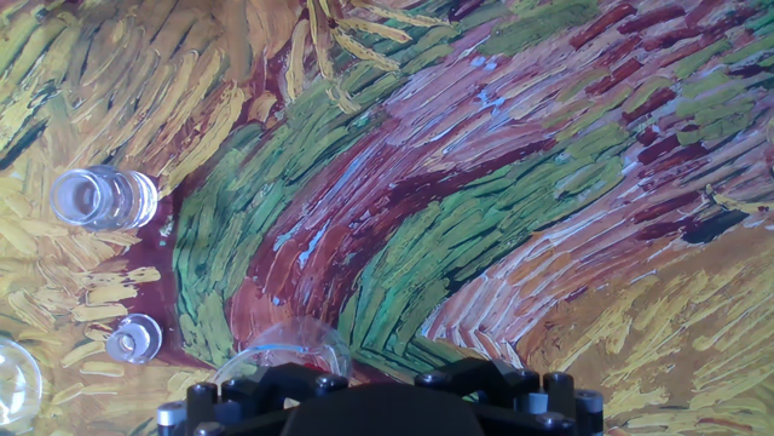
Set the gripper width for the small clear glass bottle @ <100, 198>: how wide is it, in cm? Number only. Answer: 4.2
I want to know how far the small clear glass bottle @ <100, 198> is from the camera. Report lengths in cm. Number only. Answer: 34.7
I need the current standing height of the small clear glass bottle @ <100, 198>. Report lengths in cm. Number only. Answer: 7.6
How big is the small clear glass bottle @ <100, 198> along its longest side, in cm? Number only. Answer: 7.6
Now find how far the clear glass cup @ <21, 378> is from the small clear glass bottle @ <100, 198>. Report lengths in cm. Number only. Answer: 18.4
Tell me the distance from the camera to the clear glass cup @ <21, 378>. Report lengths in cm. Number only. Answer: 41.9
